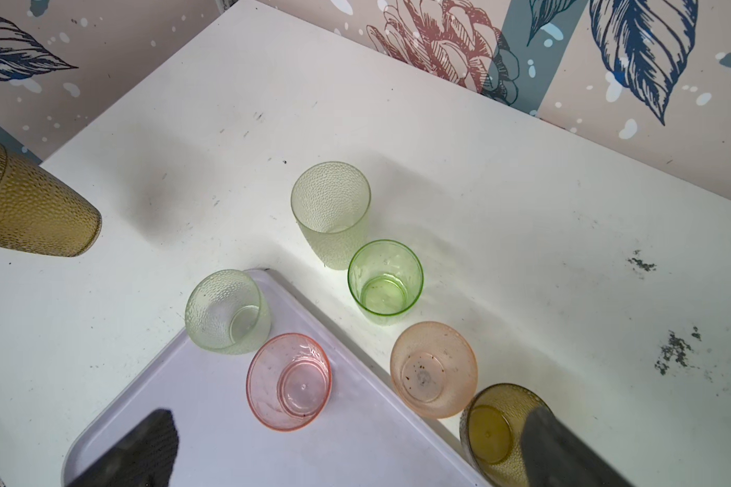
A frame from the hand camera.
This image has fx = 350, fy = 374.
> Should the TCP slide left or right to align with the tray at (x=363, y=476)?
right
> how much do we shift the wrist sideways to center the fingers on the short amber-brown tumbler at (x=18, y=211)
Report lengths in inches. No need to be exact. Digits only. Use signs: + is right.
-11
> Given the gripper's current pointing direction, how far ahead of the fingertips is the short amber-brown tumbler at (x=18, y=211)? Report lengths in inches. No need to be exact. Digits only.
8
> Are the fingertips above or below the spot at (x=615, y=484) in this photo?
above
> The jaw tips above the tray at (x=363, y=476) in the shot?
yes
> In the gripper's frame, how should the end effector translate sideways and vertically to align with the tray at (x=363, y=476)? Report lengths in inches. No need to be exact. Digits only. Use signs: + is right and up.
[1, -10]
